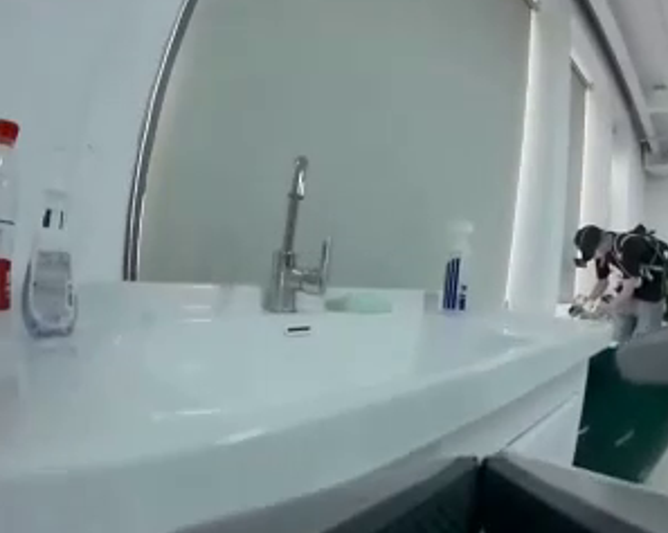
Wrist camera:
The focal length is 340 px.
The point at (x=455, y=309) closer than 1 m to the lens? yep
So how far away from us is the point at (x=518, y=169) in this picture? Measure in meters. Roughly is fine. It's roughly 1.53 m from the lens.
What's the camera's distance to the point at (x=417, y=279)? Measure in meters. Roughly is fine. The camera is 1.19 m from the point at (x=417, y=279).
Out of the point at (x=273, y=304) and the point at (x=331, y=459), which one is the farther away? Probably the point at (x=273, y=304).
Depth to the point at (x=394, y=185), please. Measure in meters. Roughly is fine. About 1.10 m from the camera.
